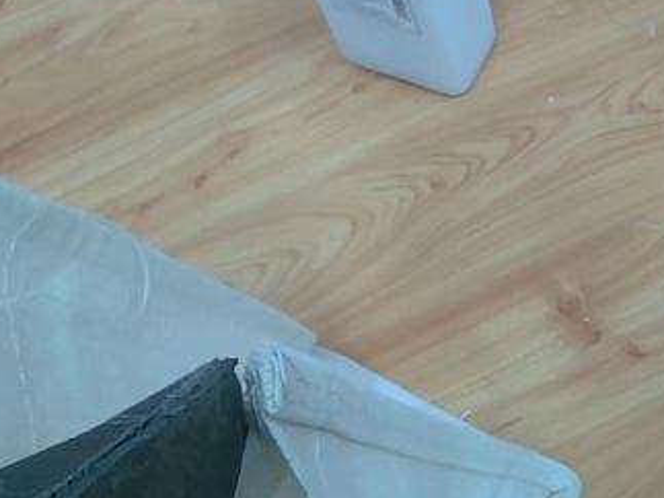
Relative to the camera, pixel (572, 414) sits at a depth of 38 cm.
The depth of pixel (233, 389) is 15 cm.
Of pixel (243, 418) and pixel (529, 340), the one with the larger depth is pixel (529, 340).
